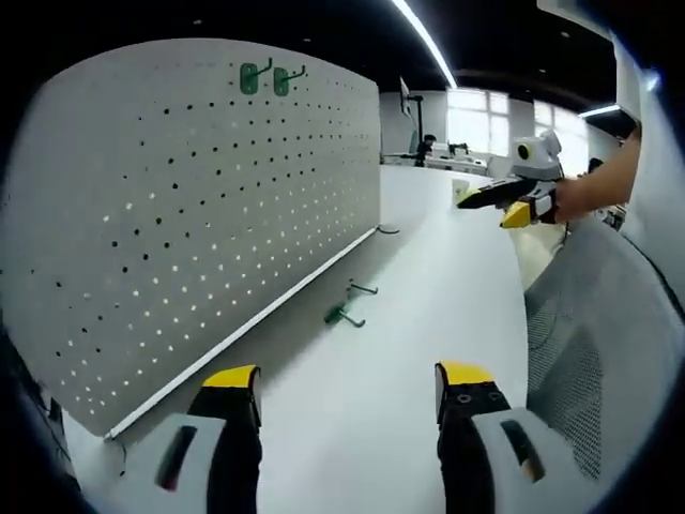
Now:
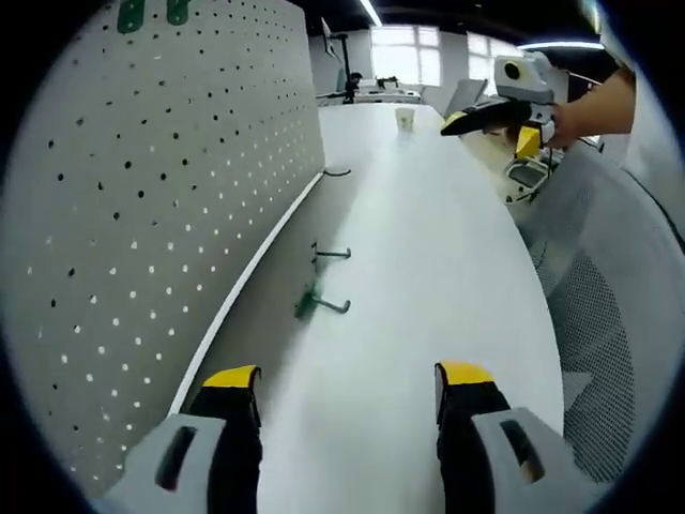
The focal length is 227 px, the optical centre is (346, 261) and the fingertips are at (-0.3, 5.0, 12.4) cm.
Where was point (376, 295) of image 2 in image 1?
[391, 320]
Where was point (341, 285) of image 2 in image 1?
[365, 310]
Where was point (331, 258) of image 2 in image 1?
[362, 291]
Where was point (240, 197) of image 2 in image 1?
[296, 238]
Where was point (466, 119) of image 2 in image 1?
[480, 195]
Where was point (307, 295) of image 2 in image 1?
[336, 309]
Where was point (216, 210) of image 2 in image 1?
[271, 246]
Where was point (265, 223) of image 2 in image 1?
[313, 262]
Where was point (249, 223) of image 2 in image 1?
[299, 259]
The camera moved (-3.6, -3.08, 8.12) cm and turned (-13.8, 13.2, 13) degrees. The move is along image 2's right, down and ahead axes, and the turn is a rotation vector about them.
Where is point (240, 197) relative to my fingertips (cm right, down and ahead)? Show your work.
Same point in image 1: (296, 238)
Lens distortion: too large to triangulate
Depth ≈ 22.5 cm
Right of the camera ≈ -11.8 cm
Down from the camera ≈ -7.1 cm
Offset = (right, down, depth) − fingertips = (-11.8, -7.1, 22.5) − (-0.3, 5.0, 12.4) = (-11.5, -12.1, 10.1) cm
If I closed now, would that point be between the fingertips? no
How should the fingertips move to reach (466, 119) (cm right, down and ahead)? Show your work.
Same point in image 1: (480, 195)
Lens distortion: too large to triangulate
Depth ≈ 17.9 cm
Right of the camera ≈ 12.6 cm
Down from the camera ≈ -15.0 cm
Offset = (right, down, depth) − fingertips = (12.6, -15.0, 17.9) − (-0.3, 5.0, 12.4) = (12.9, -20.0, 5.5) cm
If I closed now, would that point be between the fingertips? no
